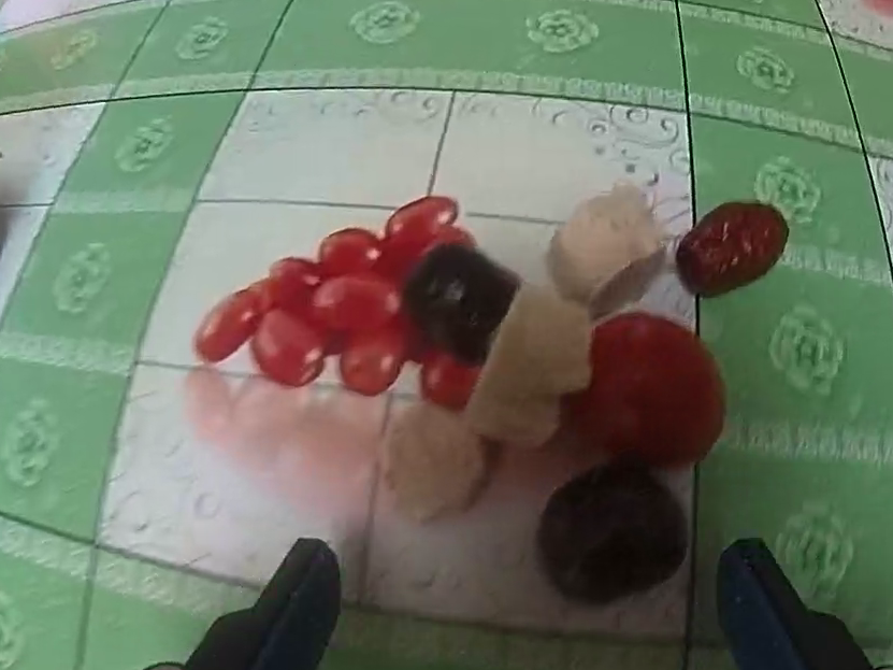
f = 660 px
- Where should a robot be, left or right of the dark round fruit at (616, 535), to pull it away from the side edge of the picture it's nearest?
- Left.
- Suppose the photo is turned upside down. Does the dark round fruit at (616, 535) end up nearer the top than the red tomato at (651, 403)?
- Yes.
